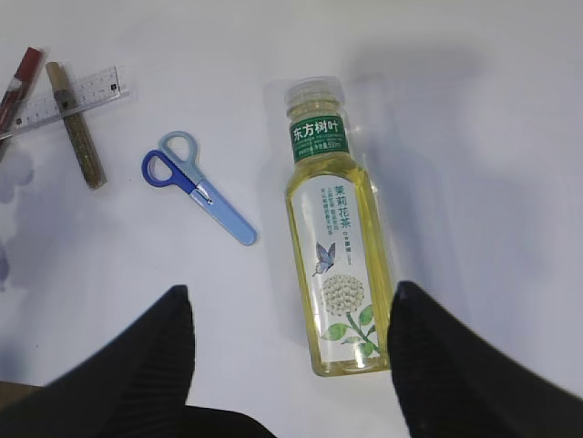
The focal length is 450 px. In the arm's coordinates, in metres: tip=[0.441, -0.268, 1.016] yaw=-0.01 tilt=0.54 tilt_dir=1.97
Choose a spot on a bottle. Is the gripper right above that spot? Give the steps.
Bottle: pixel (336, 258)
Where the gripper would land: (345, 259)
Error right in the picture ≈ -0.006 m
Error up in the picture ≈ 0.001 m
Picture right, in the arm's axes = (cos(yaw), sin(yaw)) = (cos(-0.01), sin(-0.01)) = (1.000, -0.010)
Picture up, in the arm's axes = (-sin(yaw), cos(yaw)) = (0.010, 1.000)
Move = error right * picture right + error up * picture up = -0.006 * (1.000, -0.010) + 0.001 * (0.010, 1.000) = (-0.006, 0.001) m
New position = tip + move = (0.441, -0.268) + (-0.006, 0.001) = (0.435, -0.267) m
Length of the move = sqrt((-0.006)^2 + 0.001^2) = 0.006 m
Lined up (within 0.02 m)? 0.006 < 0.02, so yes
